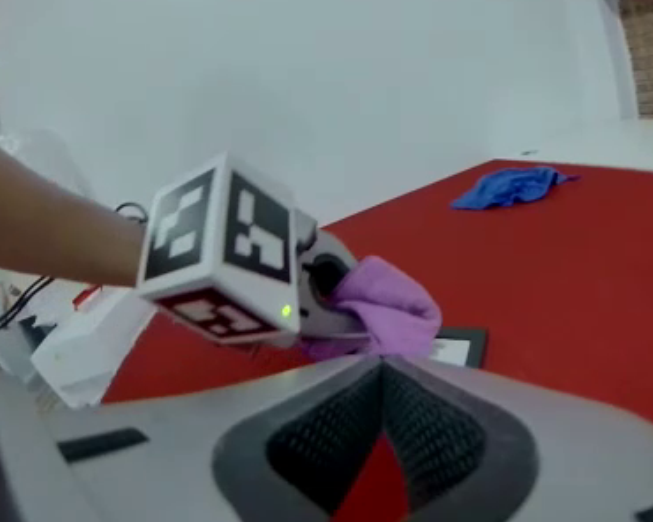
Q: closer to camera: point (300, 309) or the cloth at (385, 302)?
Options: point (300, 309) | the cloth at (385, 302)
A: point (300, 309)
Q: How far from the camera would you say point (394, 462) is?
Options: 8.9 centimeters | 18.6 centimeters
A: 18.6 centimeters
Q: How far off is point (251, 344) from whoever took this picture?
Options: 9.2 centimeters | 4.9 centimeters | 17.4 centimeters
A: 17.4 centimeters
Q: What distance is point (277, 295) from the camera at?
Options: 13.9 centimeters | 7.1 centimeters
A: 13.9 centimeters
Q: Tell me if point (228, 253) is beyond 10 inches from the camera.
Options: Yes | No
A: No
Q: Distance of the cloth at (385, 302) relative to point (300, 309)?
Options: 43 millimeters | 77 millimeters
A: 77 millimeters
